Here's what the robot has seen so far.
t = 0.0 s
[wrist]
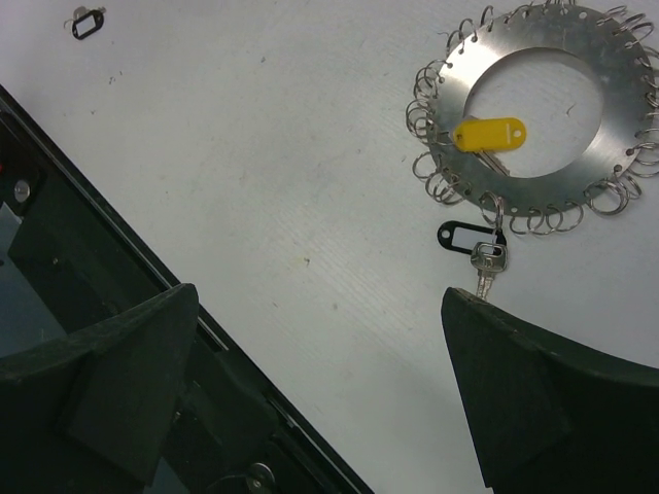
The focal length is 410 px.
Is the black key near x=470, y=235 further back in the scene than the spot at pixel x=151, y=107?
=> No.
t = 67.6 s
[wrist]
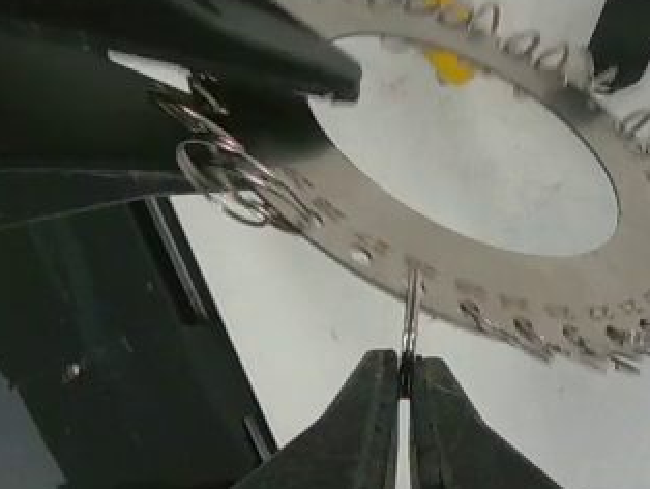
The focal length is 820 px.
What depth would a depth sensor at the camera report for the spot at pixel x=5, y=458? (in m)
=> 0.511
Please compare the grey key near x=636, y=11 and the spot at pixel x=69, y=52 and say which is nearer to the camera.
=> spot at pixel x=69, y=52
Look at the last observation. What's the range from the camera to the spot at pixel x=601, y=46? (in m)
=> 0.285
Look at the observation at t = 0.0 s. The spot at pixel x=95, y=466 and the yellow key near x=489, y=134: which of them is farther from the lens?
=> yellow key near x=489, y=134
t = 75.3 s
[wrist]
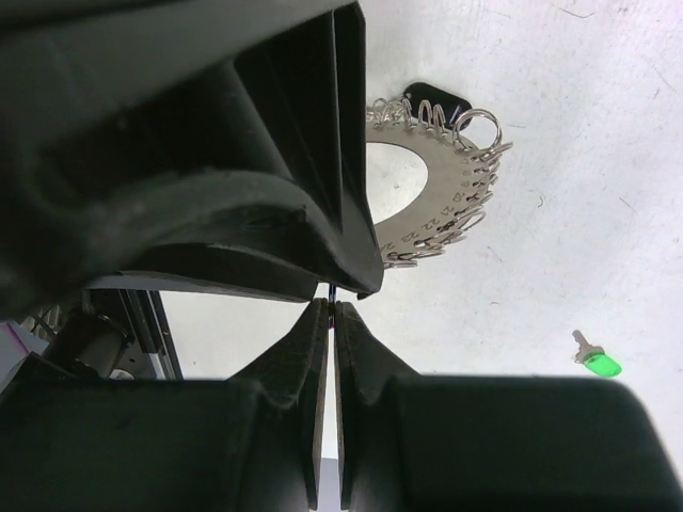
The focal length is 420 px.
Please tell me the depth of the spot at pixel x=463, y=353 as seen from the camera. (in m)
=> 0.428
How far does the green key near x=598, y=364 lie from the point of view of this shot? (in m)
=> 0.417
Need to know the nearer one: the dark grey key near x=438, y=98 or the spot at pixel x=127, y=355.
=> dark grey key near x=438, y=98
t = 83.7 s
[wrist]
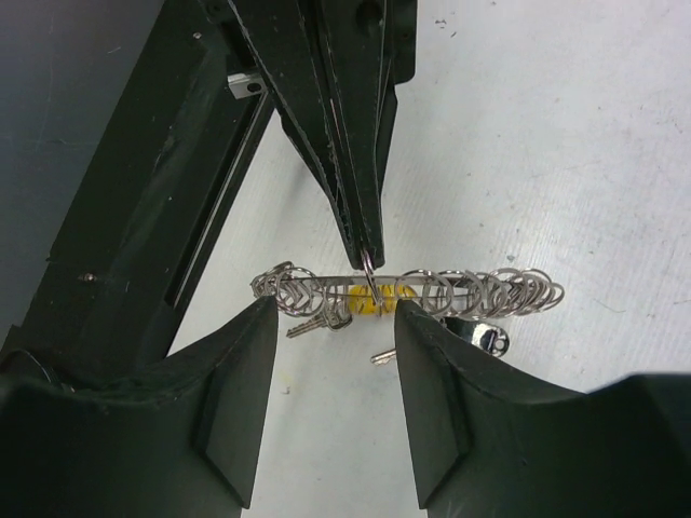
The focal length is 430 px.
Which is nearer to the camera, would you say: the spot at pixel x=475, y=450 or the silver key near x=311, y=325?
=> spot at pixel x=475, y=450
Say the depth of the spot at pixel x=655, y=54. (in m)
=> 0.301
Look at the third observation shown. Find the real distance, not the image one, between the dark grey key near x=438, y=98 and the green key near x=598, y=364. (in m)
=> 0.324
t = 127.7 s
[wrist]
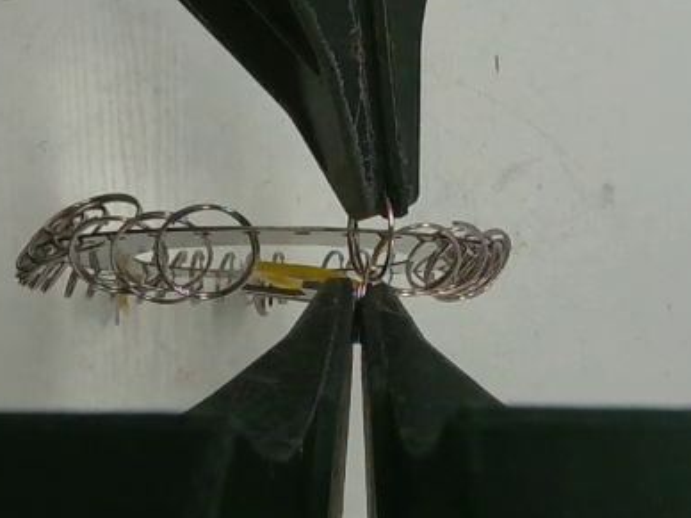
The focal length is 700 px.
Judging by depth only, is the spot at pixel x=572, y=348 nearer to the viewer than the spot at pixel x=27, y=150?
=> No.
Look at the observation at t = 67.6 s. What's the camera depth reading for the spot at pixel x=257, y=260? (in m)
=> 0.386
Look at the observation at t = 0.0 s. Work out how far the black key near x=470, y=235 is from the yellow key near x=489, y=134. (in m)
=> 0.072
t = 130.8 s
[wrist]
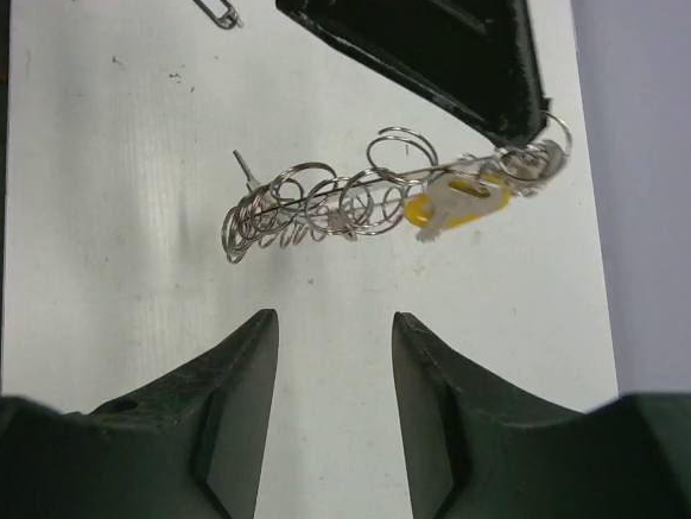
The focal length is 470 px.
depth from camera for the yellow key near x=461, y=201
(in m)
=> 0.159
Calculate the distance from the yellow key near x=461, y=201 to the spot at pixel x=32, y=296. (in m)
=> 0.284
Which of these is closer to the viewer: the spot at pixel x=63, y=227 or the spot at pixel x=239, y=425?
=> spot at pixel x=239, y=425
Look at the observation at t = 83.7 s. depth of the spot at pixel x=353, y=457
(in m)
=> 0.300
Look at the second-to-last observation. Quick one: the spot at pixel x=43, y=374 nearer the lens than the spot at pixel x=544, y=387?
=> Yes.
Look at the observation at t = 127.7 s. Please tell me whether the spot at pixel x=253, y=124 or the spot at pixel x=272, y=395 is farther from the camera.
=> spot at pixel x=253, y=124
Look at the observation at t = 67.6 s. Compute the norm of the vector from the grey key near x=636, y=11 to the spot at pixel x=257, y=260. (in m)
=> 0.199
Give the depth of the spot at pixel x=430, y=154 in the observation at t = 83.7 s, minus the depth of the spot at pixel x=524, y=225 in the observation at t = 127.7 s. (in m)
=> -0.144
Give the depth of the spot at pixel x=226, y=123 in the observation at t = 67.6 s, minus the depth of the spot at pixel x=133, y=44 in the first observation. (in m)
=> -0.266
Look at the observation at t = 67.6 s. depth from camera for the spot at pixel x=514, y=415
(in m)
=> 0.360
